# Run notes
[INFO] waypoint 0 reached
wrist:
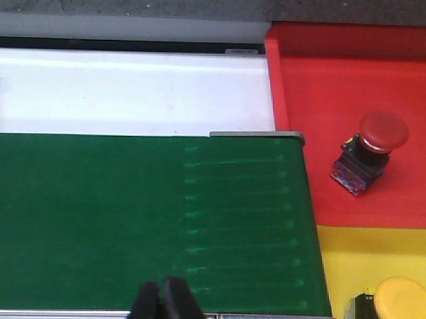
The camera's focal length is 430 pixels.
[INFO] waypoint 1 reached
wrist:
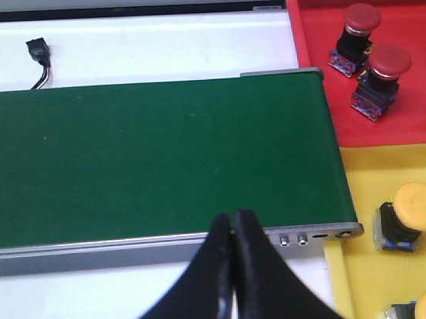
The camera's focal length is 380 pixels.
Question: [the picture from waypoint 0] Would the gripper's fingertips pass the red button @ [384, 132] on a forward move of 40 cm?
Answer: yep

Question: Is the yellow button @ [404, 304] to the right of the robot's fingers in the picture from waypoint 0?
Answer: yep

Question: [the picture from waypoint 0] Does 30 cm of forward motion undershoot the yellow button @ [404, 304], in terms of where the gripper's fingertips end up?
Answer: nope

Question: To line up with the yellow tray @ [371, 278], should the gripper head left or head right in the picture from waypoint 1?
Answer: right

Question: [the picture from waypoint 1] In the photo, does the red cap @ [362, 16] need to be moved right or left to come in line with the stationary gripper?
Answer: left

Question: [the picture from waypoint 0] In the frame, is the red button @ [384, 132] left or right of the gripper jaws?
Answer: right

